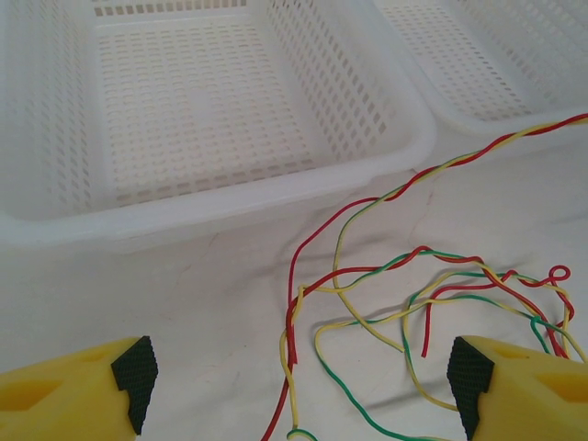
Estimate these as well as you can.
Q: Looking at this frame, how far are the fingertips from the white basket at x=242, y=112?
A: The gap is 11.5 in.
